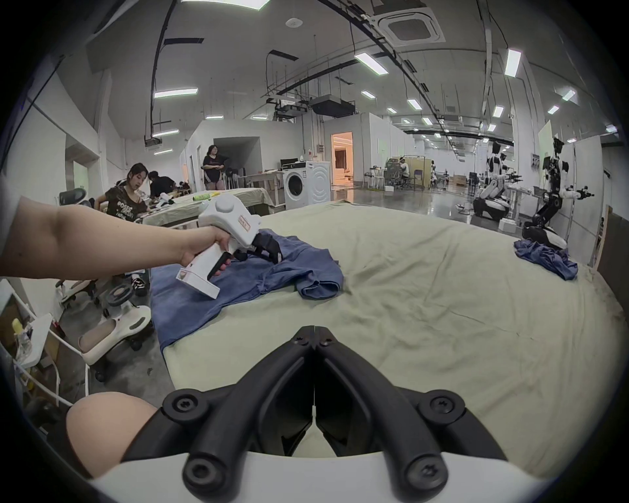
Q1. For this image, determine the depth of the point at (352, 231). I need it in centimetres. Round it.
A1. That's 67cm.

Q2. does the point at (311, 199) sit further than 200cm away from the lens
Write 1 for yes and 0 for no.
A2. 1

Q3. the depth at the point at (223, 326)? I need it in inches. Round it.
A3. About 10in.

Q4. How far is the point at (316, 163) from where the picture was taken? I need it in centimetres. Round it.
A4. It's about 277cm away.

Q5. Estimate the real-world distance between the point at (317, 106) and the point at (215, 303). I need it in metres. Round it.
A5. The distance is about 7.66m.

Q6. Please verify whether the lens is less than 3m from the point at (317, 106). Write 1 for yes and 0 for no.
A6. 0

